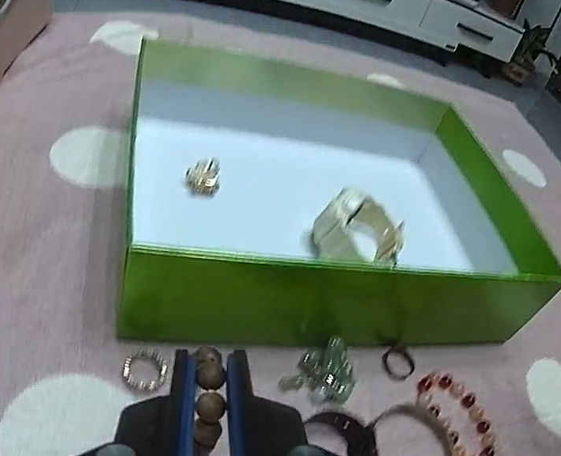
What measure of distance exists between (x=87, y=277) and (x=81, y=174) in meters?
0.09

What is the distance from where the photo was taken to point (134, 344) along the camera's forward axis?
0.24 m

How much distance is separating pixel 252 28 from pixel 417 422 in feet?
5.60

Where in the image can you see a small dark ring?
(399,362)

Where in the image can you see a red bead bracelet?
(461, 427)

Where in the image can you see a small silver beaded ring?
[145,370]

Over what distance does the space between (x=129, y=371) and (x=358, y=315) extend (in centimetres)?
12.2

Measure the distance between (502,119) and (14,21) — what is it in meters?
0.64

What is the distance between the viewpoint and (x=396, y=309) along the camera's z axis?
0.844 ft

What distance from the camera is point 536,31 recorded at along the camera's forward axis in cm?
230.7

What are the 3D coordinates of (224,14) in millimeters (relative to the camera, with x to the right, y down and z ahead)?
(-196, -825, 1746)

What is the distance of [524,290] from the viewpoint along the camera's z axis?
273 mm

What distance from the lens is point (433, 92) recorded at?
0.62m

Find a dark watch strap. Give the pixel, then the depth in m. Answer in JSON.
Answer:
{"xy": [343, 423], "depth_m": 0.232}

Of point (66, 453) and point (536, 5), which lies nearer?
point (66, 453)

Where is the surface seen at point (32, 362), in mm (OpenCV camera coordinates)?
(-120, 66, 209)

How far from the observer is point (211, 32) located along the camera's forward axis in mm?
526

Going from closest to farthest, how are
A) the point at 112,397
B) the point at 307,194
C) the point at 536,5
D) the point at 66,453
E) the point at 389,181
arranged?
the point at 66,453 < the point at 112,397 < the point at 307,194 < the point at 389,181 < the point at 536,5

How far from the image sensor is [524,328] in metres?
0.35

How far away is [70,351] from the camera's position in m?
0.22

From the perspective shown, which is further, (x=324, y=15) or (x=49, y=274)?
(x=324, y=15)
